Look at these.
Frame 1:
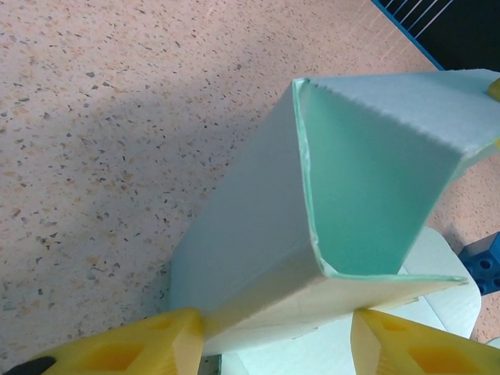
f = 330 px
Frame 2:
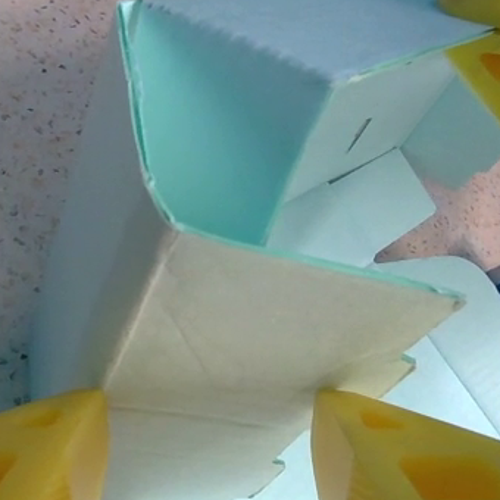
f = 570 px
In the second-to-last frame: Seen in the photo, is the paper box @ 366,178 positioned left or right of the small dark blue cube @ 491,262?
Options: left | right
left
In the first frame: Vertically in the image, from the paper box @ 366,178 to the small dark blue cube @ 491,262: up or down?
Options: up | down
down
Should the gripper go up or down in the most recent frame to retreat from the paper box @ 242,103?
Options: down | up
down
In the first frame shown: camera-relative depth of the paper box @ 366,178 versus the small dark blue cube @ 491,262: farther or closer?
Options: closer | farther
closer
